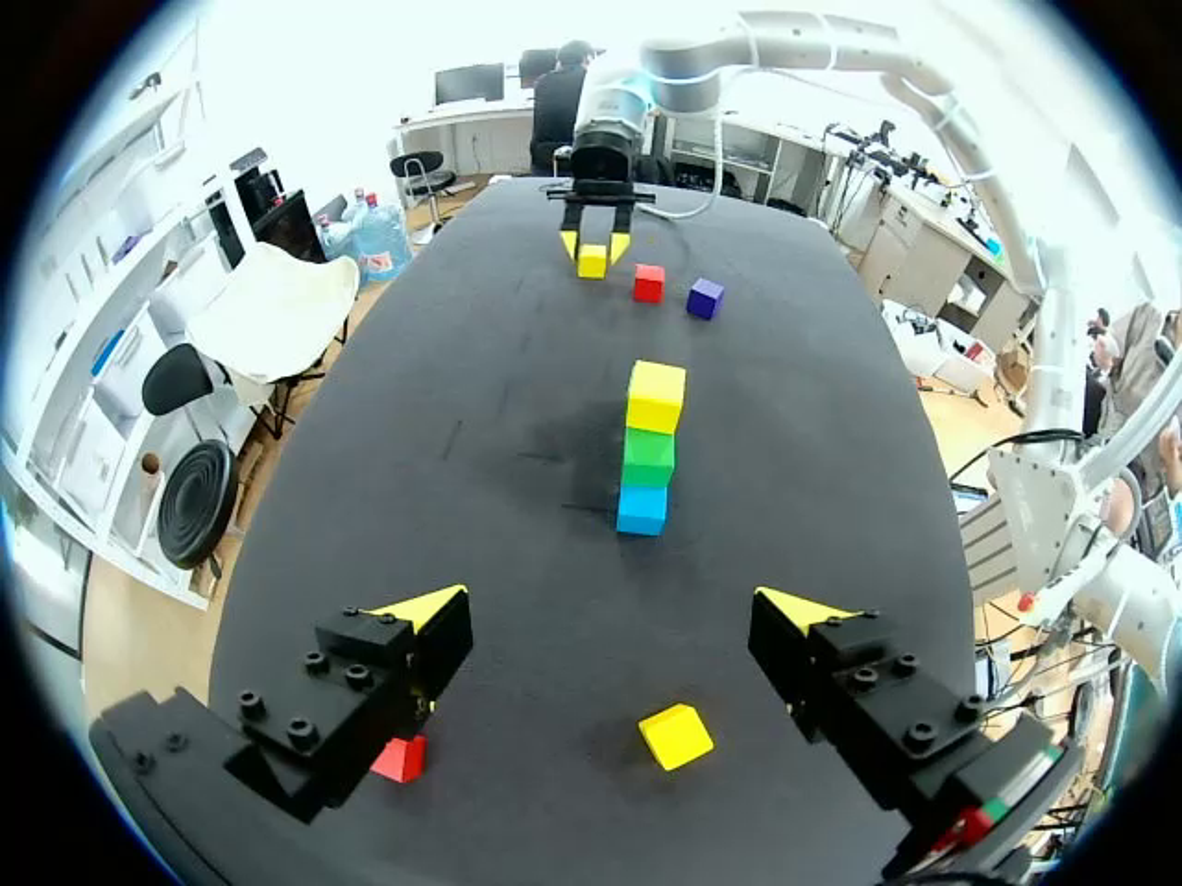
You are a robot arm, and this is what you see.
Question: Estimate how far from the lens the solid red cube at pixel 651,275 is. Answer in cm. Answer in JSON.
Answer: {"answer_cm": 38.6}

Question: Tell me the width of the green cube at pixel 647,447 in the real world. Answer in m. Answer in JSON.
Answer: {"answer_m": 0.030}

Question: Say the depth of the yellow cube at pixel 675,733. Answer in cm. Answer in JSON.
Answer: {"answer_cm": 17.2}

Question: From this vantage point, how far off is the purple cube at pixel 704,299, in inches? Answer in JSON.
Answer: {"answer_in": 15.0}

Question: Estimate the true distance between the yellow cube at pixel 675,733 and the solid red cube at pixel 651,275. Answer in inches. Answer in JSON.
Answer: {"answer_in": 16.0}

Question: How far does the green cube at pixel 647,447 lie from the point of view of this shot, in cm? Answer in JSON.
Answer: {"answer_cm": 23.5}

